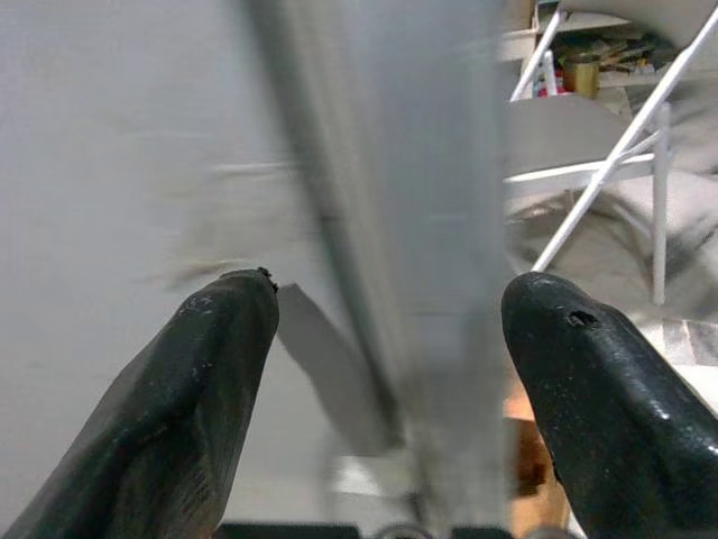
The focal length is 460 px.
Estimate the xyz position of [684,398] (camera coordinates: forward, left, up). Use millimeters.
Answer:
(58, -41, -16)

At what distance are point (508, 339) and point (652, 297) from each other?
100.3cm

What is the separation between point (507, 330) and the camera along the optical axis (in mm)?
98

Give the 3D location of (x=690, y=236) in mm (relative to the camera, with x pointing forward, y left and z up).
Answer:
(977, -700, 69)

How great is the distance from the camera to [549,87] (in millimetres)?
968

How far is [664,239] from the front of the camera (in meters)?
0.894

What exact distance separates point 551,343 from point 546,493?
81.2 cm

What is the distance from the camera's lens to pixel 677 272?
3.116 feet

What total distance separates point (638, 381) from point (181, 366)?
63 mm

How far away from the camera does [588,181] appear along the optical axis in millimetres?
837

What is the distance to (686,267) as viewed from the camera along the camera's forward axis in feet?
3.120

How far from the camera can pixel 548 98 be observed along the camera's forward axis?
3.126ft

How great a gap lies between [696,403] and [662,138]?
3.025ft

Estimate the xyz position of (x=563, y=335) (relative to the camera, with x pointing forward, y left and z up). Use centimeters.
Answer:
(7.6, -3.3, -1.1)

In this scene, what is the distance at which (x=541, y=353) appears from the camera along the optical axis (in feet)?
0.274

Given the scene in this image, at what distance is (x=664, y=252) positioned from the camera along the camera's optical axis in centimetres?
89.9
